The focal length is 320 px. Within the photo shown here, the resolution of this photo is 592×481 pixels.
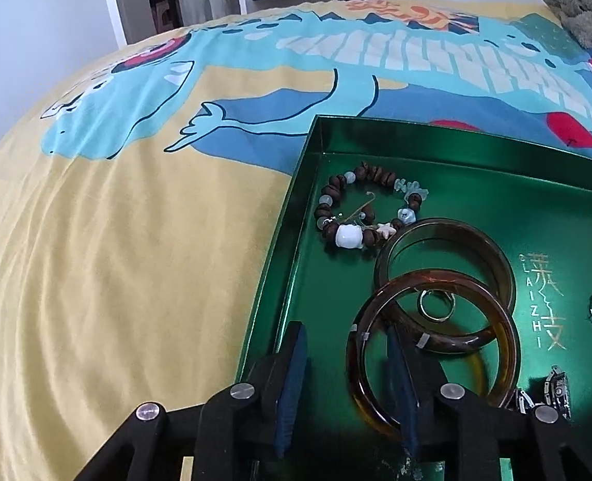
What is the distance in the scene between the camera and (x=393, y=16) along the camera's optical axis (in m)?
0.51

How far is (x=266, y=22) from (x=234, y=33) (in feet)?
0.25

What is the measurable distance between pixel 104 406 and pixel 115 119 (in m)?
0.33

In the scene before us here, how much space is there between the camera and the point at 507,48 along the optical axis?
376 millimetres

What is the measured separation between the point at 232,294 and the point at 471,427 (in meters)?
0.13

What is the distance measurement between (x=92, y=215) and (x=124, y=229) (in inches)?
1.85

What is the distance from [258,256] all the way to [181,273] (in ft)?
0.16

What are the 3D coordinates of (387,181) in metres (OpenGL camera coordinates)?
(0.057, 0.038, -0.194)

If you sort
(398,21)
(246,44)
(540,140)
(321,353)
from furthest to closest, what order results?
1. (398,21)
2. (246,44)
3. (540,140)
4. (321,353)

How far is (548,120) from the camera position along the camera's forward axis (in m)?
0.22

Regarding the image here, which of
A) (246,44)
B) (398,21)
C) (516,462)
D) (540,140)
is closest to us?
(516,462)

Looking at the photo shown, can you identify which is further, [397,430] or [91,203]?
[91,203]

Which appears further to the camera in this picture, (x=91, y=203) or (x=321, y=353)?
(x=91, y=203)

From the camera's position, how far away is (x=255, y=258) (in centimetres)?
17.6

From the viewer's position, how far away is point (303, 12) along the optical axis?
570 mm

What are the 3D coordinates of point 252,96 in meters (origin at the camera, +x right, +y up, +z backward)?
(-0.048, 0.147, -0.303)

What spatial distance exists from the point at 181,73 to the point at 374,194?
0.36m

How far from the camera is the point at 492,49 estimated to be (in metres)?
0.36

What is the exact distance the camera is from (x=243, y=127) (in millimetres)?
262

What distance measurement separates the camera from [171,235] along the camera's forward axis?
197mm

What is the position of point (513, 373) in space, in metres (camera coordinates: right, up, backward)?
(0.089, -0.056, -0.101)

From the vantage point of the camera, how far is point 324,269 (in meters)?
0.17

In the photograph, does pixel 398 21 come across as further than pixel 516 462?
Yes
